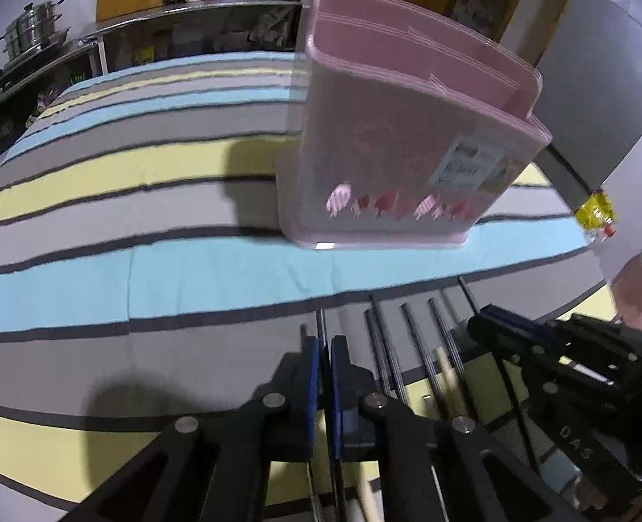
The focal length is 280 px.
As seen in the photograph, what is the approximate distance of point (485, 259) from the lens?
0.643 feet

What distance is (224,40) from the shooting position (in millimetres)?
1020

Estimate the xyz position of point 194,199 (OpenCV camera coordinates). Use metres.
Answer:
(-0.083, -0.041, 0.170)

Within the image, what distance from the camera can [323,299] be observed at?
0.15 m

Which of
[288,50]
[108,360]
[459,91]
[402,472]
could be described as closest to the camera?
[402,472]

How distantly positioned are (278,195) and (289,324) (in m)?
0.09

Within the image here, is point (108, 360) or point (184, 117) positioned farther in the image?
point (184, 117)

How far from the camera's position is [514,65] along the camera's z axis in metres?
0.12

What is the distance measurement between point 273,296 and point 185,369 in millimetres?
60

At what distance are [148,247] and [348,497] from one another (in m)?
0.17

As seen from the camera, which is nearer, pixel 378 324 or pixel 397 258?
pixel 378 324

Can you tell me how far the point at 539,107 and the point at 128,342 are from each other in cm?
128.9

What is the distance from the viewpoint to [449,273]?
0.18 meters

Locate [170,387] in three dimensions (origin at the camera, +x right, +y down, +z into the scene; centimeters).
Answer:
(-7.3, 6.0, 11.2)

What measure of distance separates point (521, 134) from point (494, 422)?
16.8 centimetres

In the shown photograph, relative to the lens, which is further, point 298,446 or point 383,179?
point 383,179

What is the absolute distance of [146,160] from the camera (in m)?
0.18

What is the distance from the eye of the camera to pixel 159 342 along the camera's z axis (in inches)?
4.79

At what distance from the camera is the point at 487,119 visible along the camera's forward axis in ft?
0.33

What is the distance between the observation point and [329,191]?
14.0 cm

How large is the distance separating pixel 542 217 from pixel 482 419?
243 mm

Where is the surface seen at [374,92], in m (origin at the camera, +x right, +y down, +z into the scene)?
(0.020, -0.063, 0.091)

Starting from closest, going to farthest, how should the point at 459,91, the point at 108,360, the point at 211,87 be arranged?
the point at 108,360 < the point at 459,91 < the point at 211,87
